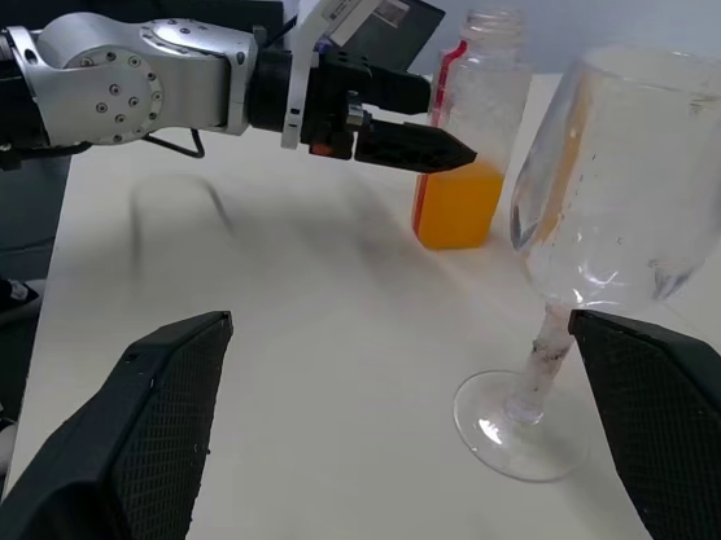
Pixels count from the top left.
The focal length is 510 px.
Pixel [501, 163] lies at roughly 35.3 centimeters from the camera.
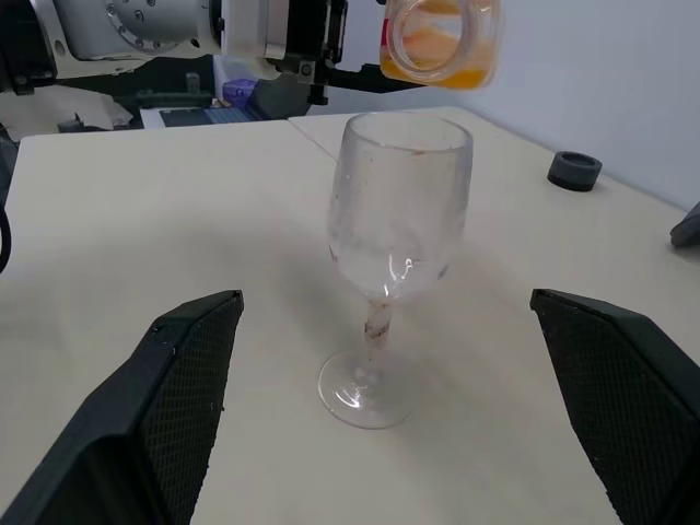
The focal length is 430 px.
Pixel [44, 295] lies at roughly 33.3 centimeters from the camera.
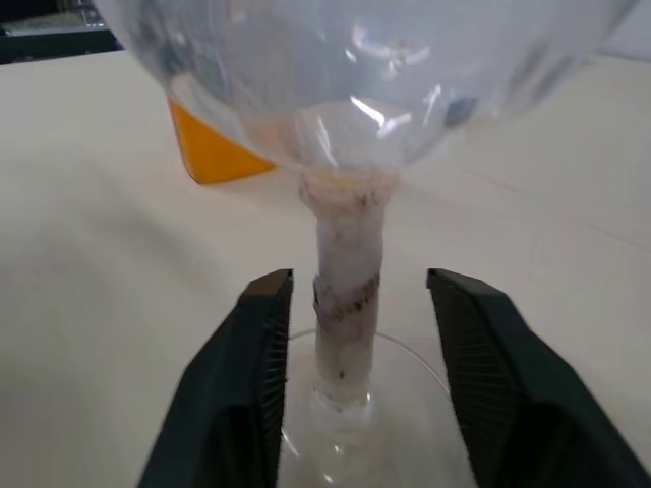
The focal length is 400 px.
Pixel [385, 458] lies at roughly 11.1 centimeters from the camera.
